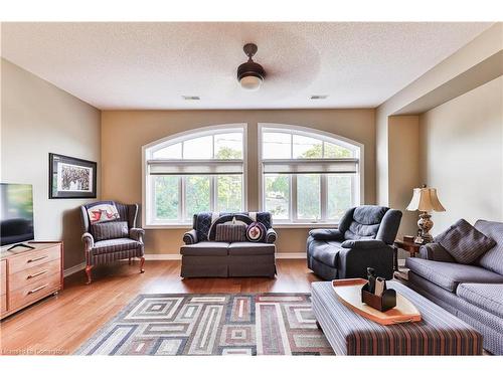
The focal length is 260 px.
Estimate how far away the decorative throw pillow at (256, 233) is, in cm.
380.5
